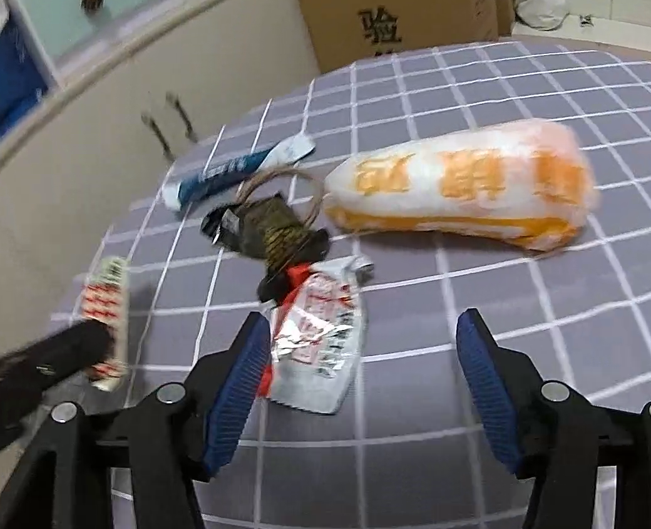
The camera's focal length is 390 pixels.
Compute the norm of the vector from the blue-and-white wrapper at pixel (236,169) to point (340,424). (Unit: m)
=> 0.173 meters
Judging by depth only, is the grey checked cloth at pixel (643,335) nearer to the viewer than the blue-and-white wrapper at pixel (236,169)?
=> Yep
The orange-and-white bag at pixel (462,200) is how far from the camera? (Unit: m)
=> 0.139 meters
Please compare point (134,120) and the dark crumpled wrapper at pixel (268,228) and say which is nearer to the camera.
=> The dark crumpled wrapper at pixel (268,228)
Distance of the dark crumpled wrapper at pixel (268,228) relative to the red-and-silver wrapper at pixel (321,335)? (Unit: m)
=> 0.053 meters
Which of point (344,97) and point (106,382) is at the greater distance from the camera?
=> Point (344,97)
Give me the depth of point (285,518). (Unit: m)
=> 0.116 meters
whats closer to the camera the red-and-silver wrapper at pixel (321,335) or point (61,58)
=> The red-and-silver wrapper at pixel (321,335)
